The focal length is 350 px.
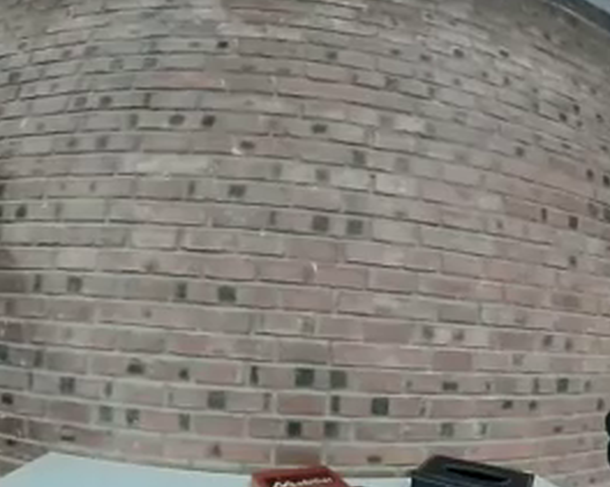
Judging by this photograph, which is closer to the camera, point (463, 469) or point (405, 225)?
point (463, 469)

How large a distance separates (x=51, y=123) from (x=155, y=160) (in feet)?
1.086

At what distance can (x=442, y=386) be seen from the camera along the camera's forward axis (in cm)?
73.3

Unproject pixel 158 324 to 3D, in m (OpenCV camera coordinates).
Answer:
(-0.324, 0.167, 0.721)

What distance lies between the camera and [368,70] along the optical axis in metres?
0.913

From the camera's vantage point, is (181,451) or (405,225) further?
(405,225)

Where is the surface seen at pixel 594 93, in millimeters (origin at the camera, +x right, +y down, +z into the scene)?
(982, -583, 1006)

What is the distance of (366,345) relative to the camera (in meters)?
0.744

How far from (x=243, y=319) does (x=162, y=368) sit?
0.211 m

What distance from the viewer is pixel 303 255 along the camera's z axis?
0.782 m

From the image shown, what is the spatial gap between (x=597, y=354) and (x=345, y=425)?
0.774 meters

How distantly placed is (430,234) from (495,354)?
0.341 meters

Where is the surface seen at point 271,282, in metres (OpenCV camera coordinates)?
(-0.074, 0.084, 0.761)

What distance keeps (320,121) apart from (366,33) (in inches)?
13.04

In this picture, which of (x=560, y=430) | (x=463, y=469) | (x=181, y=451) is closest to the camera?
(x=463, y=469)

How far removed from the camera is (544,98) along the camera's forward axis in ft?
3.160

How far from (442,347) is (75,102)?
43.77 inches

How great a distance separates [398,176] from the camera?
84.6 cm

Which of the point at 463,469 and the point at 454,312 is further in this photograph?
the point at 454,312

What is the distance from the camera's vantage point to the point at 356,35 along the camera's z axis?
94.0 centimetres

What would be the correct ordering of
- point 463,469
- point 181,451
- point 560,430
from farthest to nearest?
point 560,430
point 181,451
point 463,469

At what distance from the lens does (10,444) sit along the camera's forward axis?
61.8 centimetres

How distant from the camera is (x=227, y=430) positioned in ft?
2.216
